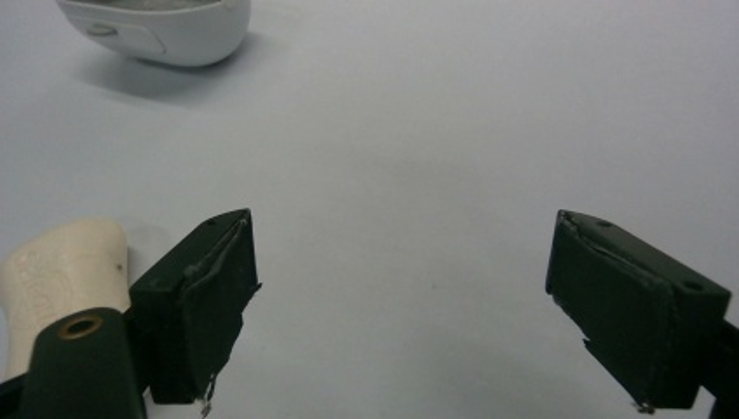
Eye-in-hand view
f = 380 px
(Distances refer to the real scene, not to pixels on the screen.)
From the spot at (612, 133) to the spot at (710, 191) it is 5.1 centimeters.
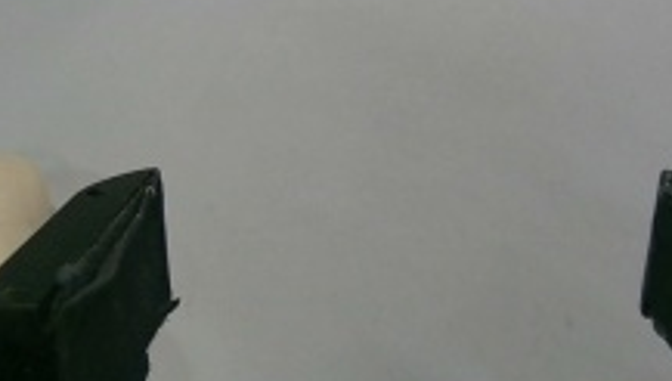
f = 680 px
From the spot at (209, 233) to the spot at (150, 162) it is 3.3 centimeters.
